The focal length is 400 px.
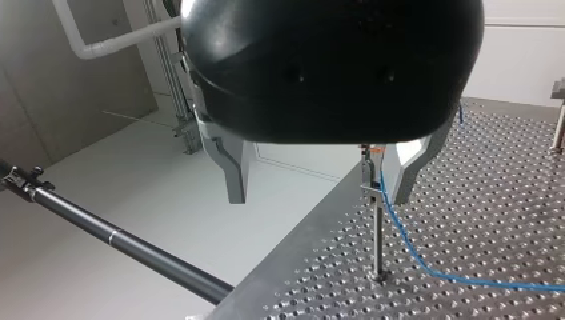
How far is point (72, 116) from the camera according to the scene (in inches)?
94.38

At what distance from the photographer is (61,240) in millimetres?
1781

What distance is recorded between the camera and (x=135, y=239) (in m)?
0.60

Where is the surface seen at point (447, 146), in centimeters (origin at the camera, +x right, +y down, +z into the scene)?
(26.3, -4.4, 66.8)

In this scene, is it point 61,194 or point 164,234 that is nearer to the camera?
point 164,234

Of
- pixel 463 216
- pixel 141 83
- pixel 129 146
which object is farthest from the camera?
pixel 141 83

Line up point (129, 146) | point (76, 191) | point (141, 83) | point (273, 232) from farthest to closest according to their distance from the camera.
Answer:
point (141, 83) > point (129, 146) > point (76, 191) > point (273, 232)

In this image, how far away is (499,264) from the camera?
449 mm

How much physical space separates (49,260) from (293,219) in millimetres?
1024

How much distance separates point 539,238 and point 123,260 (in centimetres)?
151.2

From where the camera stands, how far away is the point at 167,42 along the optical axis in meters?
2.02

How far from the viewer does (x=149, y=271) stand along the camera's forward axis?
154.6cm

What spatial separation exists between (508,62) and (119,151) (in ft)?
6.73

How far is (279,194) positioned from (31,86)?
1504 millimetres

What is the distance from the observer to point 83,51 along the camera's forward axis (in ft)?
5.25

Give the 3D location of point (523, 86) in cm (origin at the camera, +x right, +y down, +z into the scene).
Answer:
(64.5, -23.7, 111.1)

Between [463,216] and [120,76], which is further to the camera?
[120,76]

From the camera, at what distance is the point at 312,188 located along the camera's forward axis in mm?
1804

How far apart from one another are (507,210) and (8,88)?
7.847 ft

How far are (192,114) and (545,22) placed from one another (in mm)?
1667

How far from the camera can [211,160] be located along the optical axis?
2145 millimetres

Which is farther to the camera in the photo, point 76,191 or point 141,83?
point 141,83

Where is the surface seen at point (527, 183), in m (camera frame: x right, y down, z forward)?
(0.330, 0.015, 0.559)
